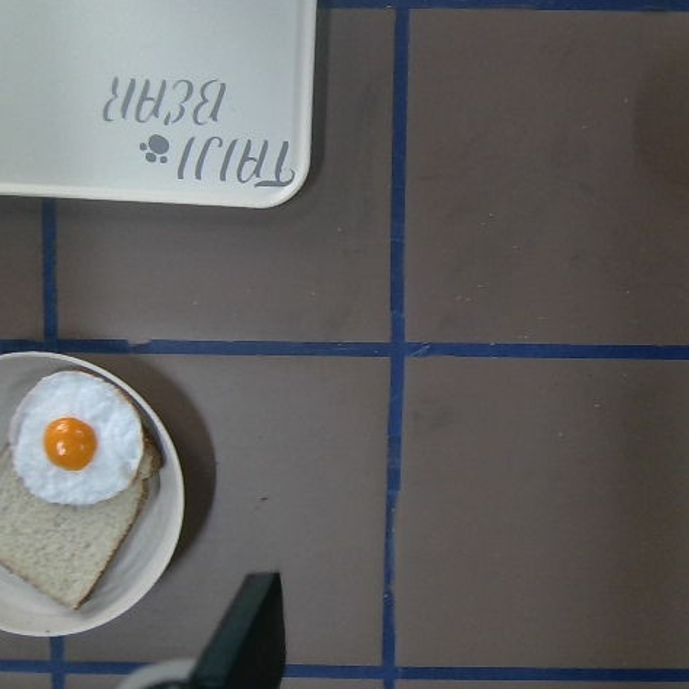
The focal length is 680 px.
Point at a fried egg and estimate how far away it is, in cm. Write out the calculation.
Location: (76, 430)
Edges: (65, 372), (87, 503)
Apparent span = √((87 - 65)² + (503 - 372)²) = 133 px
True span ≈ 9.0 cm
Depth = focal length · true span / apparent span = 680 · 9.0 / 133 = 46.0 cm
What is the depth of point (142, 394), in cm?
48.1
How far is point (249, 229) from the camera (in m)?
0.471
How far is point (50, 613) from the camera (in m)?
0.477
